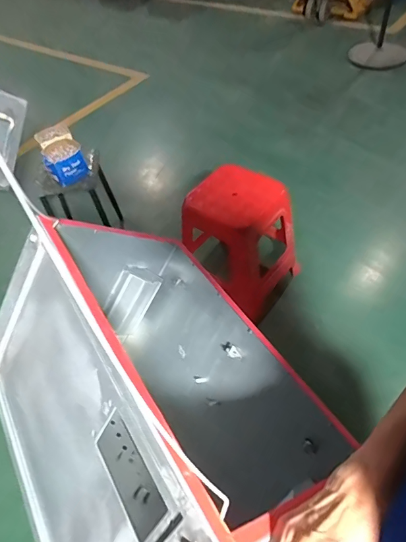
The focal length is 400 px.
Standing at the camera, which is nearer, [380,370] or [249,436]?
[249,436]

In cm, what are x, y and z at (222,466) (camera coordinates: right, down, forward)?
(3.3, 33.6, 69.4)

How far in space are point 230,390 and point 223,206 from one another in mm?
826

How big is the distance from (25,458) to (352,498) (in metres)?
0.461

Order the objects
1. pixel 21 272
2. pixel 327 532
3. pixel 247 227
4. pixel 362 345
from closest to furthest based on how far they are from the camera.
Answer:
pixel 327 532 < pixel 21 272 < pixel 247 227 < pixel 362 345

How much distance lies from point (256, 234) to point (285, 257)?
13.77 inches

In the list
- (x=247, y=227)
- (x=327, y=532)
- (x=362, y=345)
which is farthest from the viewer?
(x=362, y=345)

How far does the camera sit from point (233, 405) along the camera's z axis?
713mm

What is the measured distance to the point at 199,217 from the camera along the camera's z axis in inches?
56.52

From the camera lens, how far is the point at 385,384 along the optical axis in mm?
1440

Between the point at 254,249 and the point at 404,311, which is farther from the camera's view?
the point at 404,311

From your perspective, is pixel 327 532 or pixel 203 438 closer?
pixel 327 532

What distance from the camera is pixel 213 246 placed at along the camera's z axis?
1.440m

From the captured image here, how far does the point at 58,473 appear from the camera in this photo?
52.6 centimetres

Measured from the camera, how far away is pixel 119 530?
43.6 cm

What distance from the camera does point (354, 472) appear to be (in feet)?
1.212

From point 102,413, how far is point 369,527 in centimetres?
29.4

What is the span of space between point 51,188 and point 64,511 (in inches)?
54.03

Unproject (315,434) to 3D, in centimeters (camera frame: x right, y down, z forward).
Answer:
(17.1, 24.9, 61.3)

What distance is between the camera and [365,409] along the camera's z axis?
1.368m

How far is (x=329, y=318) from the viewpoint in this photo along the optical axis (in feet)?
5.252

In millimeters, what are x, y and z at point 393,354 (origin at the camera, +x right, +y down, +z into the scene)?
(715, 312, 1510)

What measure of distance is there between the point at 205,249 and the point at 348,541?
115.8cm
